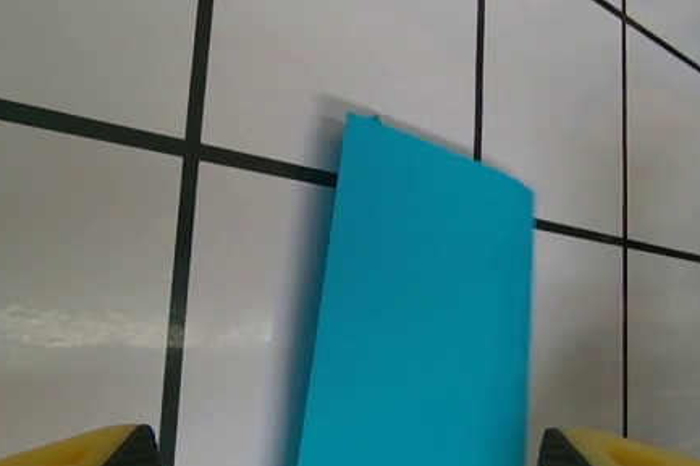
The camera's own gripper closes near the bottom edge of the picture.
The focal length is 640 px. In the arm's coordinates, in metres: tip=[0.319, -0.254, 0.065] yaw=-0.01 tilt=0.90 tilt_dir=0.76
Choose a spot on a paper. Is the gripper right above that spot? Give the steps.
Paper: at (416, 348)
Going straight down, the gripper lands at: (172, 406)
Error right in the image ≈ 0.073 m
Error up in the image ≈ 0.008 m
Image right, in the arm's axes = (cos(yaw), sin(yaw)) = (cos(-0.01), sin(-0.01)) = (1.000, -0.010)
Image up, in the arm's axes = (-sin(yaw), cos(yaw)) = (0.010, 1.000)
Move = error right × image right + error up × image up = 0.073 × (1.000, -0.010) + 0.008 × (0.010, 1.000) = (0.073, 0.007) m
Goal = tip + move = (0.319, -0.254) + (0.073, 0.007) = (0.392, -0.247) m
Length of the move = √(0.073² + 0.007²) = 0.073 m
Lined up (within 0.02 m)? 0.073 ≥ 0.02, so no
